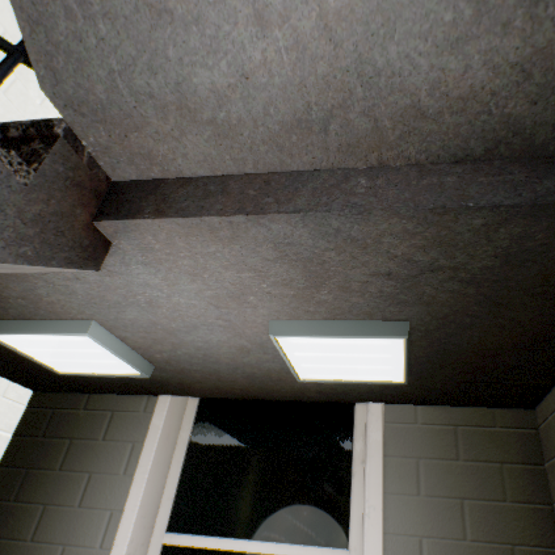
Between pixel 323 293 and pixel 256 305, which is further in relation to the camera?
pixel 256 305

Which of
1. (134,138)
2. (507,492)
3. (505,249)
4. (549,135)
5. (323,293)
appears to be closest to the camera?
(549,135)

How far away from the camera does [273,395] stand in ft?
7.90

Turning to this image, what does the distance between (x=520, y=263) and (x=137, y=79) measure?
106 cm

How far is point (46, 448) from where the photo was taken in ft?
8.86

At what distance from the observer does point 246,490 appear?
8.01ft

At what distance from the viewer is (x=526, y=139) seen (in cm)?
92

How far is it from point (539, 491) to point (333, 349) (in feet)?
4.20

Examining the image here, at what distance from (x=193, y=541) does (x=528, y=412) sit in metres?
1.88

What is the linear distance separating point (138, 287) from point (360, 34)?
108 cm

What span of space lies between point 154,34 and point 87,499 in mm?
2421

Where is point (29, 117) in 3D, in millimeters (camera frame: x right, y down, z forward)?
(-1565, -1038, 2883)

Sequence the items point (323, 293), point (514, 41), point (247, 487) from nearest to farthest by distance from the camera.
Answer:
point (514, 41) → point (323, 293) → point (247, 487)

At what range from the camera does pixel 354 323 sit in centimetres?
149

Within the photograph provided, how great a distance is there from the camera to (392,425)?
87.5 inches

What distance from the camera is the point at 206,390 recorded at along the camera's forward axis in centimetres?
247

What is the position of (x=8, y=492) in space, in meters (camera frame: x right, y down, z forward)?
(-1.47, 1.19, 2.61)

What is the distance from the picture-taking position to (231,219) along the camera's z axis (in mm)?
1111

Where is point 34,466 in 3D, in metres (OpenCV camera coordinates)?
(-1.36, 1.07, 2.66)

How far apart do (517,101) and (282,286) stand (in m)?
0.83

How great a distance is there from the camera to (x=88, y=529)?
2.38 metres

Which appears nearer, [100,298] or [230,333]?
[100,298]

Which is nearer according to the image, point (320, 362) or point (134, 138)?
point (134, 138)
